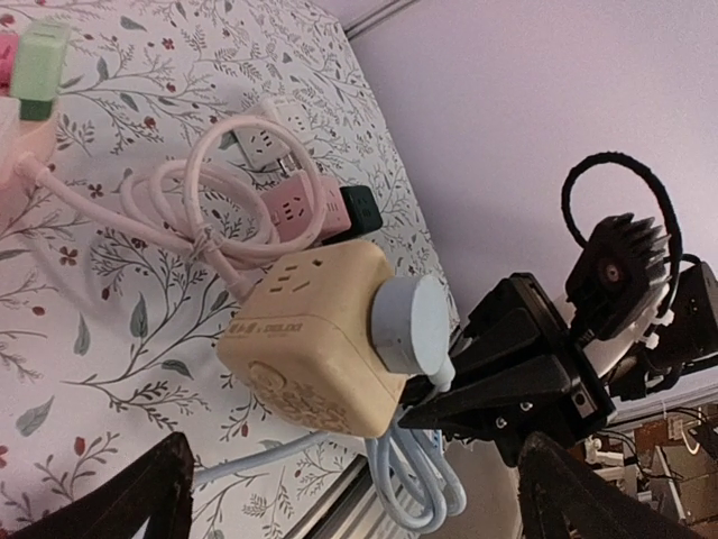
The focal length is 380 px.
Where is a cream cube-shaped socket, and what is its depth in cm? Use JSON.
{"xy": [297, 345], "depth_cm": 11.8}
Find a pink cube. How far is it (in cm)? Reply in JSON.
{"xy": [287, 201], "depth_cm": 35.2}
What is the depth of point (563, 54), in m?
0.593
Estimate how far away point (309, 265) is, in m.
0.149
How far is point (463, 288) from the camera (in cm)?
78.9
